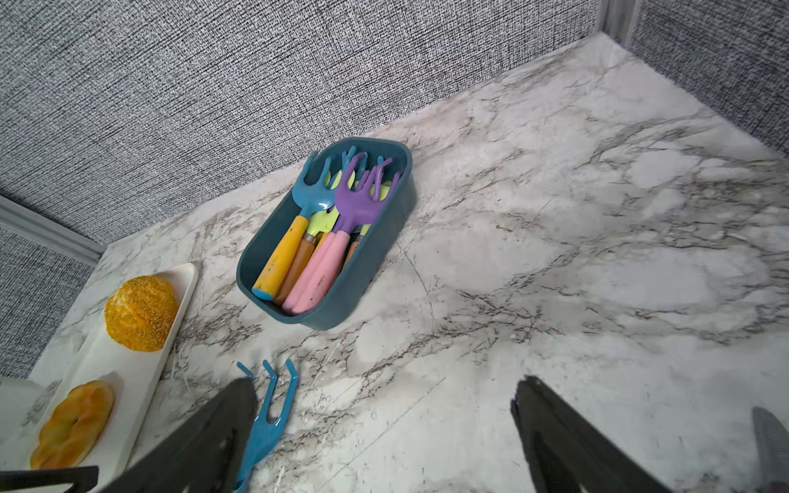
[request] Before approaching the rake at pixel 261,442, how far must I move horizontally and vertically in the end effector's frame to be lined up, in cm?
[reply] left: 12.7 cm and down: 21.4 cm
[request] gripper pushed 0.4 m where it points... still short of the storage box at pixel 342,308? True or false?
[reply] false
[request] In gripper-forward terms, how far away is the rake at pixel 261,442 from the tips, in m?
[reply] 0.103 m
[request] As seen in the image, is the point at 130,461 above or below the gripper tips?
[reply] below
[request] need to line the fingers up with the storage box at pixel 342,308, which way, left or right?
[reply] left
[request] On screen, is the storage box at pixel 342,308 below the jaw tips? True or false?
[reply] false
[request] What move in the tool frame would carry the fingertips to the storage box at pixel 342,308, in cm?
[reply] left: 4.7 cm, down: 10.6 cm and forward: 17.1 cm
